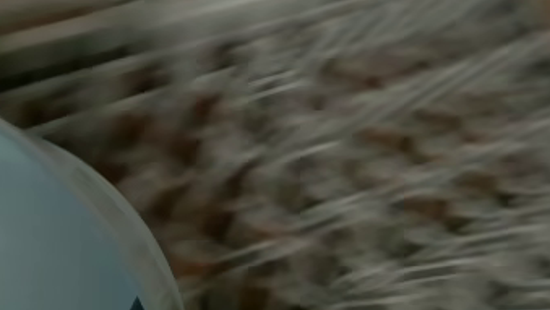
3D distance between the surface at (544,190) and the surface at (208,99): 26.9 centimetres.
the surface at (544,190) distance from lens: 43.8 centimetres.
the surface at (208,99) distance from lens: 36.0 centimetres.
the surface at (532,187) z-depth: 43.8 centimetres.
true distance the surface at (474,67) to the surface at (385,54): 8.2 centimetres.
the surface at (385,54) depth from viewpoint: 43.3 centimetres.
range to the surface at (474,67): 46.2 centimetres.
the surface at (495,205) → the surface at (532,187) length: 4.0 centimetres.
